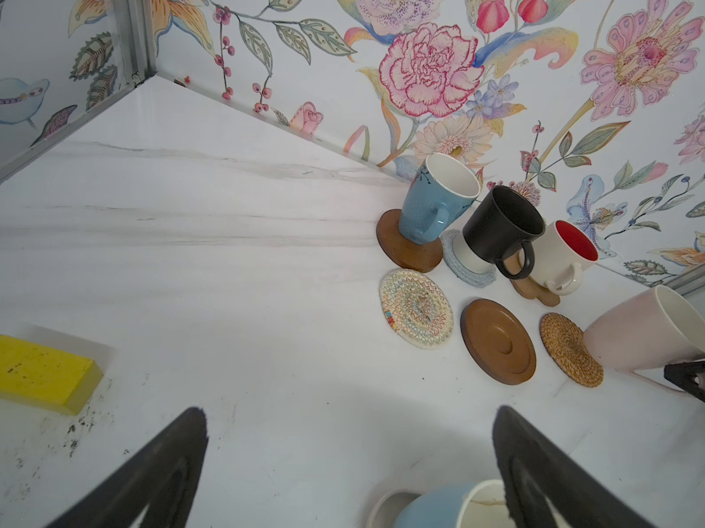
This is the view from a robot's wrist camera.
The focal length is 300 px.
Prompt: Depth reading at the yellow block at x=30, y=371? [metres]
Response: approx. 0.19 m

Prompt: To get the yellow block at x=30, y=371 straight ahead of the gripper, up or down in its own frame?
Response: down

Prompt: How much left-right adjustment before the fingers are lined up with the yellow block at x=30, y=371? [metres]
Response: 0.21 m left

